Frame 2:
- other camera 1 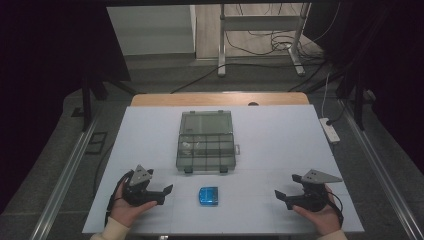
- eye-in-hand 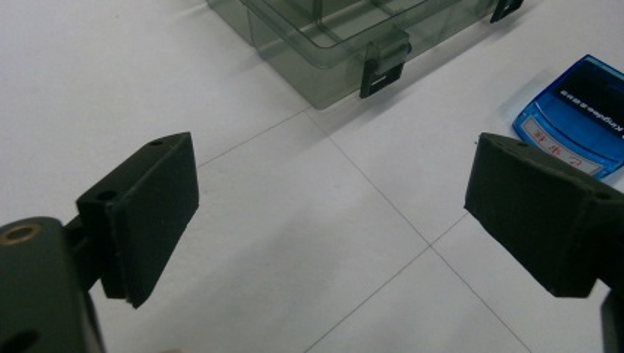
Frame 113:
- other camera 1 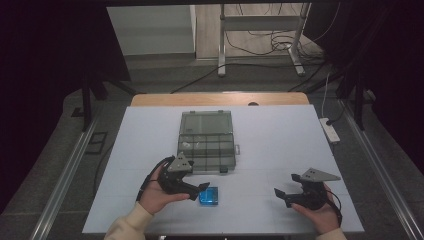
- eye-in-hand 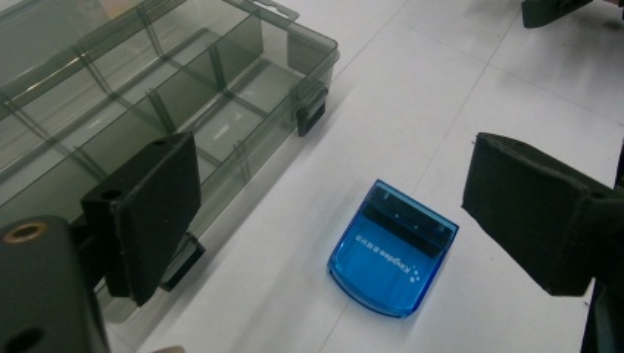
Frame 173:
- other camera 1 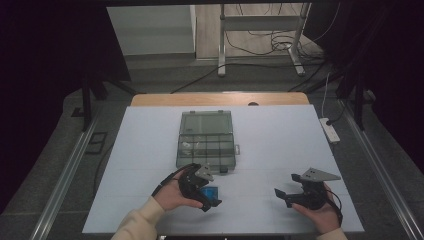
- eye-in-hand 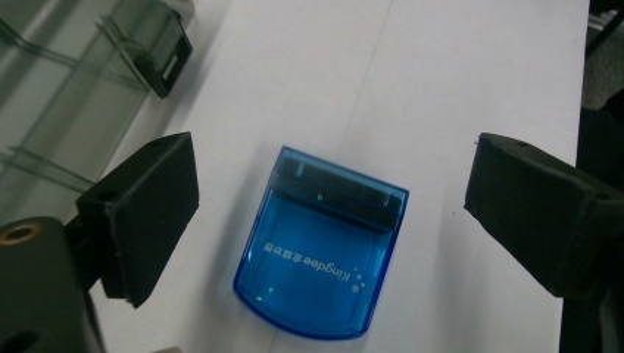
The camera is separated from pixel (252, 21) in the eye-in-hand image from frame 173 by 158 mm.
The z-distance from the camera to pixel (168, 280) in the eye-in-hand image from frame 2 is 126 mm.
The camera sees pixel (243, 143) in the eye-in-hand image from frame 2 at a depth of 161 mm.
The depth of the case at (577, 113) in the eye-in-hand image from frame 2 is 158 mm.
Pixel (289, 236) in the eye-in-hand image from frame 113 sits 182 mm from the camera.
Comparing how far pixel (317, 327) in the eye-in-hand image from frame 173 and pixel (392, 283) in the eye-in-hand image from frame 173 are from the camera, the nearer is pixel (317, 327) in the eye-in-hand image from frame 173.
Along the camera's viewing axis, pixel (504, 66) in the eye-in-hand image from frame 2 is 196 mm out.
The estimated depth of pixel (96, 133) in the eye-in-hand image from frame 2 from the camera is 160 mm.
